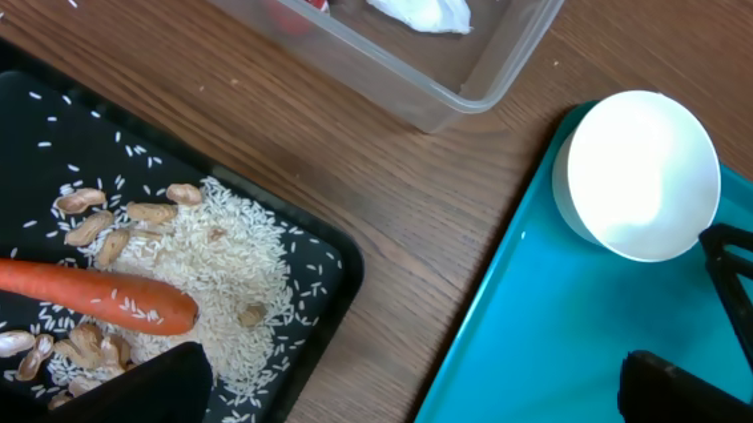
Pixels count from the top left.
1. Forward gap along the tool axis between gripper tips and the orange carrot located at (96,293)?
I'd say 0.134 meters.
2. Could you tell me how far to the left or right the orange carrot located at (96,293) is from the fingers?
About 0.188 meters left, I think.
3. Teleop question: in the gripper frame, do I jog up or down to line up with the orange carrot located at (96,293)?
The gripper should go down.
